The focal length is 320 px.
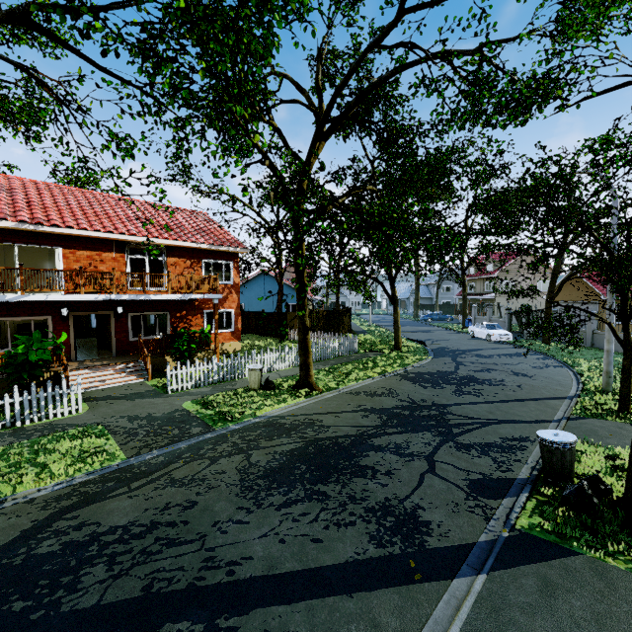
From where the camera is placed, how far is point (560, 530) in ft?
16.7

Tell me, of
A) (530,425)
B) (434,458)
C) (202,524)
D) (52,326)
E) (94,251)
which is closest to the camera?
(202,524)

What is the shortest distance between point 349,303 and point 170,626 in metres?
73.4

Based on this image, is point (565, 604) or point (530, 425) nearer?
point (565, 604)

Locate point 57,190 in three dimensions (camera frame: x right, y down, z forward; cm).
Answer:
(-1390, -678, 1702)

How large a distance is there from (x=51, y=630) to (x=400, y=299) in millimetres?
76844

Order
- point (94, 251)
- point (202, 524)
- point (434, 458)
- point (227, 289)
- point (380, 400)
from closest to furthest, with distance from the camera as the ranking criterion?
point (202, 524) → point (434, 458) → point (380, 400) → point (94, 251) → point (227, 289)

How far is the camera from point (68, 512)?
5.72m

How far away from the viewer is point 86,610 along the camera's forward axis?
3.89 metres

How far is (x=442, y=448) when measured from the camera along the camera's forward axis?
26.0ft

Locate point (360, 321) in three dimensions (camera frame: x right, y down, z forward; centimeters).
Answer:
(680, 82, 4781)

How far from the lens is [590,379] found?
14000mm

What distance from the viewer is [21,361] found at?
10430 millimetres

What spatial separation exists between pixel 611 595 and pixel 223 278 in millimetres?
19268

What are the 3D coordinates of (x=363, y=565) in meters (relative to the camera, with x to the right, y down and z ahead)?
(0.69, 3.57, 4.52)

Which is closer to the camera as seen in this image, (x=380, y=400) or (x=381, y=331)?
(x=380, y=400)

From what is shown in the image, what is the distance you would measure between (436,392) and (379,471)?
21.5ft

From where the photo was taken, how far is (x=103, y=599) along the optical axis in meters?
4.03

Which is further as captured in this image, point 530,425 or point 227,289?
point 227,289

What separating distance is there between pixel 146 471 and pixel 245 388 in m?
5.93

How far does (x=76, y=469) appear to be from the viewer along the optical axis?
278 inches

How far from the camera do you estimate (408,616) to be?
381 centimetres

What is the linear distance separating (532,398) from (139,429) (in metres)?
13.4
